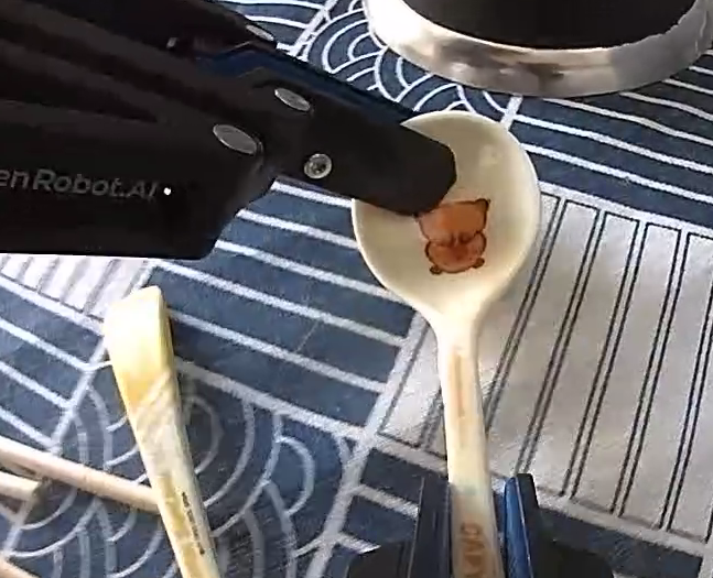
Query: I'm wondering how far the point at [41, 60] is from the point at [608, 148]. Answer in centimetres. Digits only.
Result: 14.0
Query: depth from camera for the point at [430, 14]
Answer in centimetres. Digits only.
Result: 18.8
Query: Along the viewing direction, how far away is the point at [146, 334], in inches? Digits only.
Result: 6.1
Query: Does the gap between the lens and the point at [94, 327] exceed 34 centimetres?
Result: Nope.
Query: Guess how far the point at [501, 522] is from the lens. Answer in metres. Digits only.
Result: 0.111
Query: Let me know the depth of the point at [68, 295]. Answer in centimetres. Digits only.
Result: 17.6
